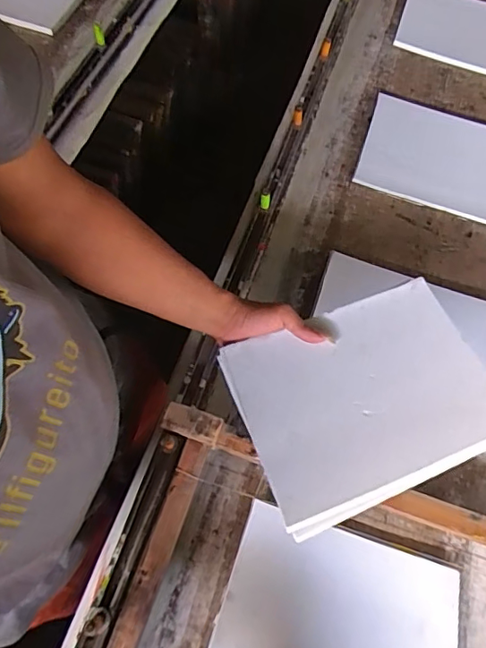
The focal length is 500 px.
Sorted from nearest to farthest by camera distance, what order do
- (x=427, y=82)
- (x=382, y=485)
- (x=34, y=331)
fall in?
(x=34, y=331)
(x=382, y=485)
(x=427, y=82)

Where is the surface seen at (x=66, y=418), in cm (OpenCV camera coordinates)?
(-14.6, 7.6, 44.2)

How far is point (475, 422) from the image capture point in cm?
53.4

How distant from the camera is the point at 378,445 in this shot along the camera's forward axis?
0.544m

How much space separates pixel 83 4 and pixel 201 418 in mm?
817

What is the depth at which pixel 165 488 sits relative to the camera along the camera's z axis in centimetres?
62.8

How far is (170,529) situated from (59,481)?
18.8cm

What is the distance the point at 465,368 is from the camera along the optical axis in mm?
567

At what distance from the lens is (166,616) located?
61.2cm

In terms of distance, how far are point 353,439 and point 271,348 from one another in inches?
5.53

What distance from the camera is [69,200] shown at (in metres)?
0.466

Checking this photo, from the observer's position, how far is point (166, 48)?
1.373 metres

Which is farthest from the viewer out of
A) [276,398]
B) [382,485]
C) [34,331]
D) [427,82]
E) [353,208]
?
[427,82]

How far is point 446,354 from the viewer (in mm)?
581

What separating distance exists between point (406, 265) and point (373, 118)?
292 mm

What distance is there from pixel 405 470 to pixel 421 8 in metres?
0.909

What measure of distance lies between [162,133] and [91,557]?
1131mm

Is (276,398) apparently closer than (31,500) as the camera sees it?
No

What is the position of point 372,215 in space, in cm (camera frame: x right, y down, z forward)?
(21.5, -18.1, 80.8)

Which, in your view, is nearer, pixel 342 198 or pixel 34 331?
pixel 34 331

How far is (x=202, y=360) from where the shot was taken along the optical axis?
0.692 metres

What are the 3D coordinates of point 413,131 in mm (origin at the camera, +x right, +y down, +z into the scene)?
(311, -353, 869)

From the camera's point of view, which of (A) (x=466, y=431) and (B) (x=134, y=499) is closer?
(A) (x=466, y=431)
